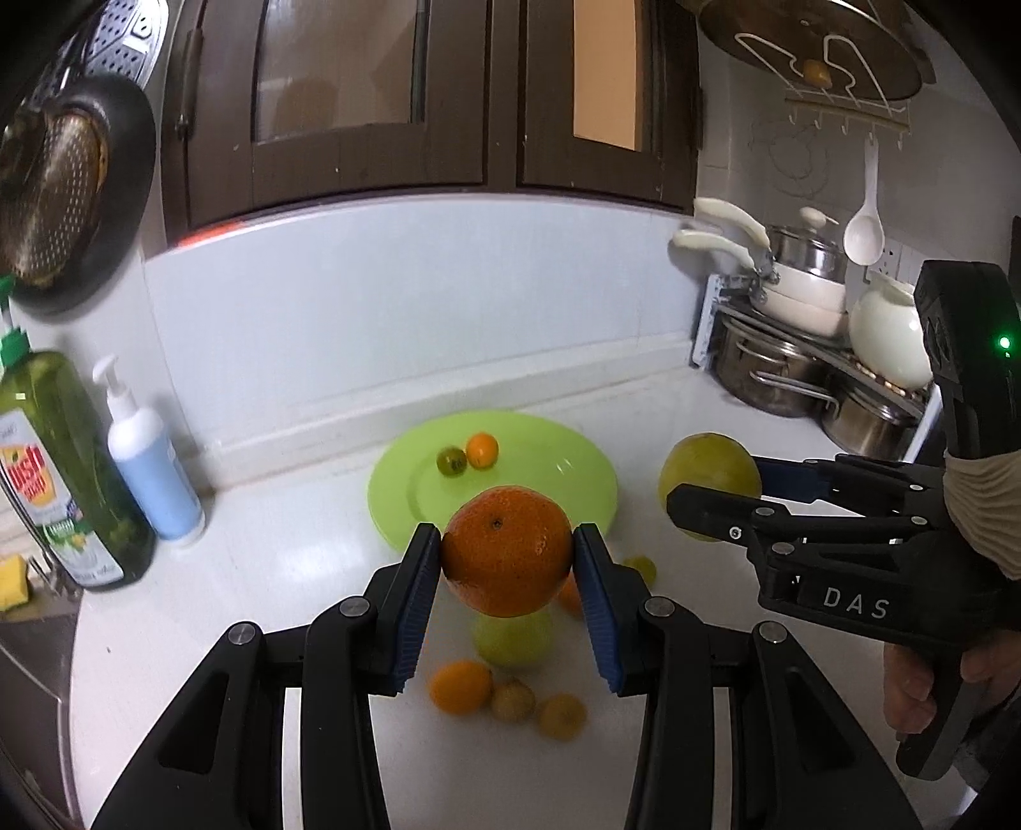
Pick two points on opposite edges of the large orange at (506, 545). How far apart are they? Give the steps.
Real size ≈ 4.0 cm
Edge pixels: (506, 486), (506, 617)
Size in the image = 617 - 486 = 131 px
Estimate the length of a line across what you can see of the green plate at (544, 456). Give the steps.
Real size ≈ 22.5 cm
Edge pixels: (368, 487), (611, 465)
Size in the image = √((611 - 368)² + (487 - 465)²) = 244 px
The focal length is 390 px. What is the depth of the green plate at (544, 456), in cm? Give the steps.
Depth = focal length × real size / size in the image = 390 × 22.5 / 244 = 36.0 cm
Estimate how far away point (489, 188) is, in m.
0.401
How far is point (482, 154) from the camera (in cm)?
37.5
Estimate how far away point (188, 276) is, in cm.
24.3
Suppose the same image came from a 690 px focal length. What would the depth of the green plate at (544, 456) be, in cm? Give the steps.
Depth = focal length × real size / size in the image = 690 × 22.5 / 244 = 63.6 cm
